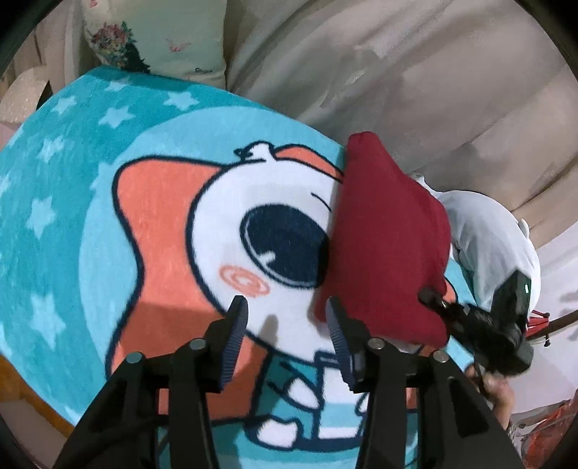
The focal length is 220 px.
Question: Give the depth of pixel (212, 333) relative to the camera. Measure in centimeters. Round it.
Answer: approximately 8 cm

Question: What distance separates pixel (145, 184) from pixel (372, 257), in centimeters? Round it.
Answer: approximately 25 cm

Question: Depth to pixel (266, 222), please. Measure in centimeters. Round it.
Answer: approximately 23 cm

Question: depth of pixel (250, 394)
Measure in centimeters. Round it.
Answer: approximately 16 cm

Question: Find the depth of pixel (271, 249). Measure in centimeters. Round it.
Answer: approximately 22 cm

